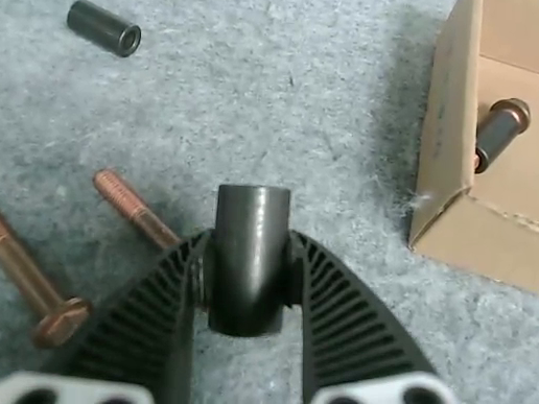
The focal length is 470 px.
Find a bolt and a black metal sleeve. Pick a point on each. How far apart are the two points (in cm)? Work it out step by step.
Bolt: pixel (63, 315), depth ≈ 15.5 cm
Black metal sleeve: pixel (101, 27), depth ≈ 23.9 cm
Gap across the image ≈ 11.8 cm
Depth gap = 23.9 - 15.5 = 8.4 cm
Total distance = √(gap across the image² + depth gap²) = √(11.8² + 8.4²) = 14.5 cm
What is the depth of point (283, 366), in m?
0.168
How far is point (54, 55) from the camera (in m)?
0.240
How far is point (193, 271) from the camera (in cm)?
11.0
